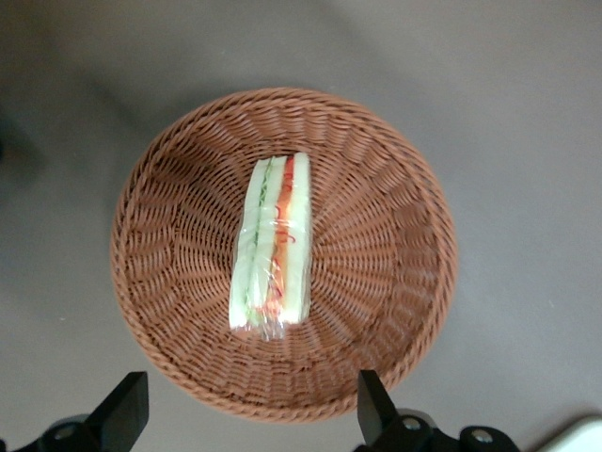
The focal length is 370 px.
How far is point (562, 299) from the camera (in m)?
0.36
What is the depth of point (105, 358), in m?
0.39
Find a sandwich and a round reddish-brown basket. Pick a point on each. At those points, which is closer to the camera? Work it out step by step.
Sandwich: at (273, 244), depth ~ 26.3 cm
Round reddish-brown basket: at (376, 235), depth ~ 33.9 cm
Compare the depths: 26.3 < 33.9
Closer to the camera: sandwich
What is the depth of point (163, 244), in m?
0.34
